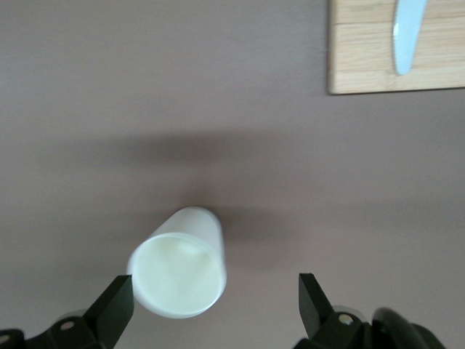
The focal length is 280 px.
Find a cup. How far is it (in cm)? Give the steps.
Pixel: (176, 268)
Opposite edges: (153, 233), (216, 301)
Size in the image = √((216 - 153)² + (301 - 233)²) = 93 px
True size ≈ 7.6 cm
Distance from the camera = focal length · true size / size in the image = 280 · 7.6 / 93 = 22.9 cm
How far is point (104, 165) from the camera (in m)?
0.286
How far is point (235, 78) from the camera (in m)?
0.259
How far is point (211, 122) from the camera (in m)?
0.270
